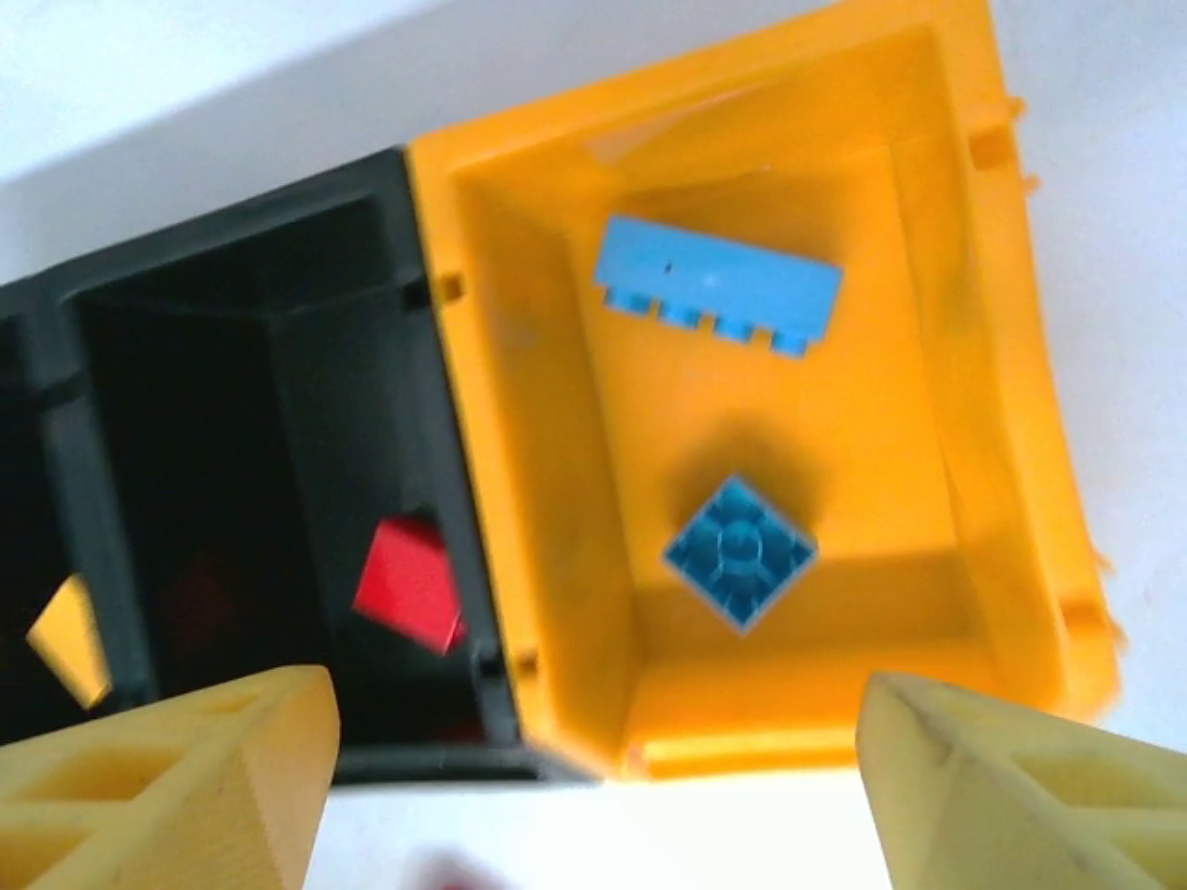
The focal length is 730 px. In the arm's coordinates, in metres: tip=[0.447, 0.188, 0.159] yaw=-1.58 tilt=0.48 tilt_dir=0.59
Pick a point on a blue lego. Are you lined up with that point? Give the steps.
Blue lego: pixel (739, 551)
Spot straight below the gripper: (717, 531)
Offset right in the picture ≈ 0.006 m
Offset up in the picture ≈ -0.006 m
Picture right, in the arm's axes = (cos(yaw), sin(yaw)) = (cos(-1.58), sin(-1.58)) = (-0.009, -1.000)
Picture up, in the arm's axes = (-sin(yaw), cos(yaw)) = (1.000, -0.009)
Move = offset right × picture right + offset up × picture up = 0.006 × (-0.009, -1.000) + (-0.006) × (1.000, -0.009) = (-0.006, -0.006) m
Goal = tip + move = (0.447, 0.188) + (-0.006, -0.006) = (0.441, 0.182) m
Length of the move = √((-0.006)² + (-0.006)²) = 0.008 m
Lined up (within 0.02 m)? 0.008 < 0.02, so yes
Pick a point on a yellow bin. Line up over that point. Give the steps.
Yellow bin: pixel (842, 138)
Spot straight below the gripper: (717, 531)
Offset right in the picture ≈ 0.031 m
Offset up in the picture ≈ 0.105 m
Picture right, in the arm's axes = (cos(yaw), sin(yaw)) = (cos(-1.58), sin(-1.58)) = (-0.009, -1.000)
Picture up, in the arm's axes = (-sin(yaw), cos(yaw)) = (1.000, -0.009)
Move = offset right × picture right + offset up × picture up = 0.031 × (-0.009, -1.000) + 0.105 × (1.000, -0.009) = (0.105, -0.032) m
Goal = tip + move = (0.447, 0.188) + (0.105, -0.032) = (0.552, 0.156) m
Length of the move = √(0.105² + (-0.032)²) = 0.110 m
Lined up before moving (within 0.02 m)? 0.110 ≥ 0.02, so no
